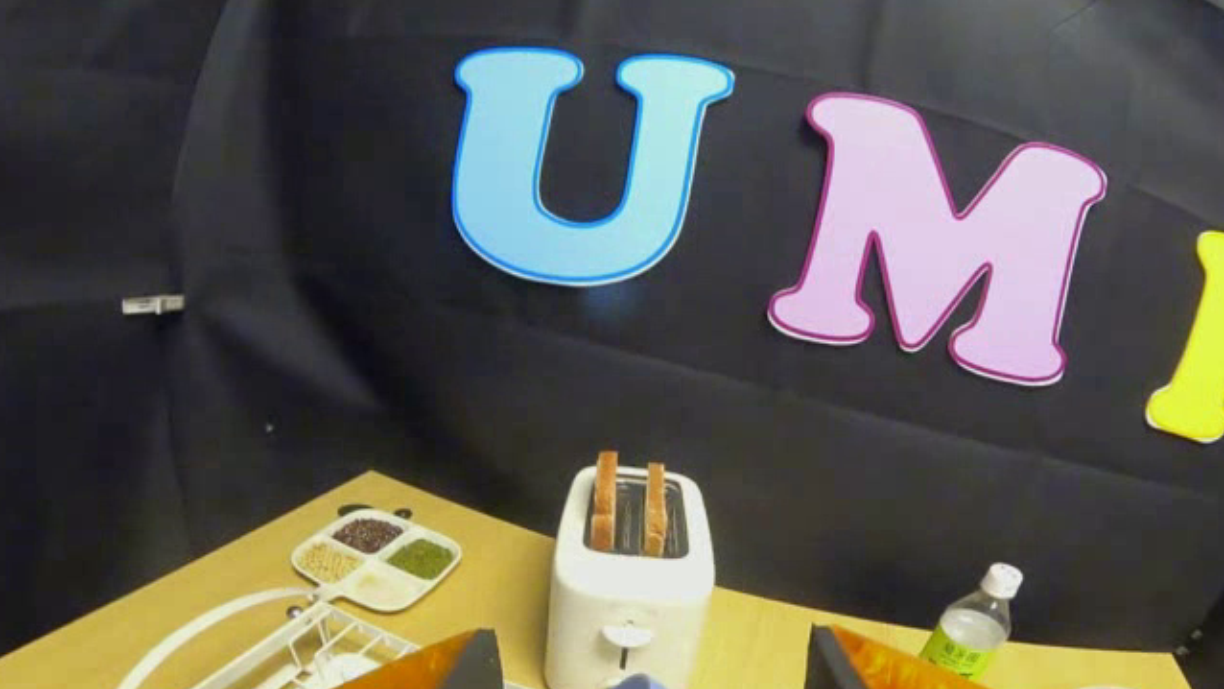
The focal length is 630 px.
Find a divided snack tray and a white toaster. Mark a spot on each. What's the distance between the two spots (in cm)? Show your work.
Divided snack tray: pixel (373, 555), depth ≈ 58.3 cm
White toaster: pixel (628, 603), depth ≈ 41.2 cm
Gap in the image plane ≈ 28.1 cm
Depth gap = 58.3 − 41.2 = 17.1 cm
Straight-line distance = √(gap in the image plane² + depth gap²) = √(28.1² + 17.1²) = 32.9 cm
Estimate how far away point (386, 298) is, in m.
0.734
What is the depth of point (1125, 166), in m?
0.536
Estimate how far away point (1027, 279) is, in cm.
59.6
